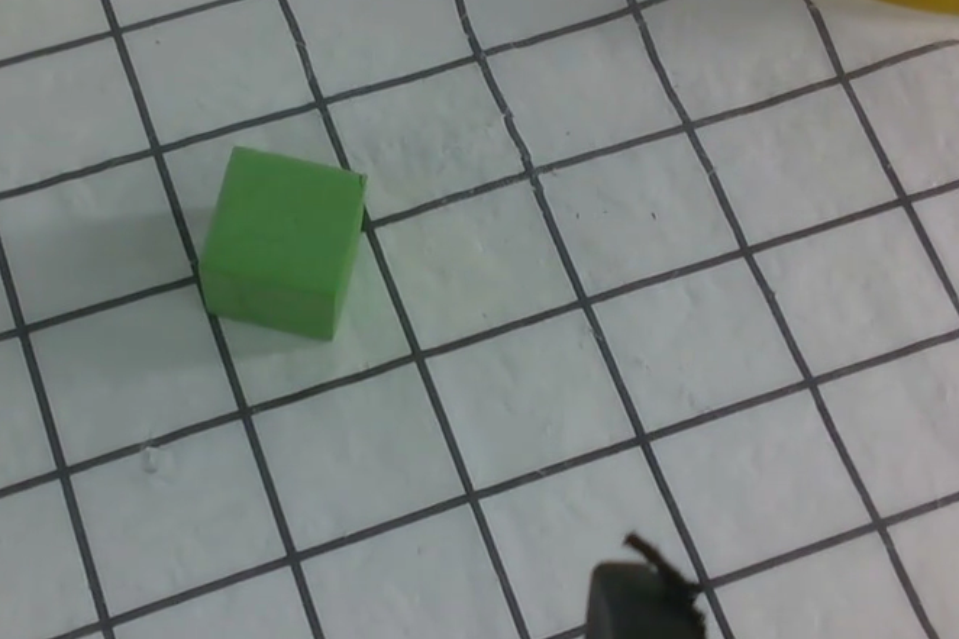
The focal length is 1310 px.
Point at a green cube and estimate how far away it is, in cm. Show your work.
Position in the image: (280, 242)
Edges: (259, 326), (301, 158)
Span in pixels = √((301 − 259)² + (326 − 158)²) = 173 px
Real span ≈ 4.5 cm
Depth = focal length × real span ÷ span in pixels = 1310 × 4.5 ÷ 173 = 34.1 cm
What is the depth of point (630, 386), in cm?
34.4
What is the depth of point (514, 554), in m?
0.328
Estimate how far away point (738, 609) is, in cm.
32.5
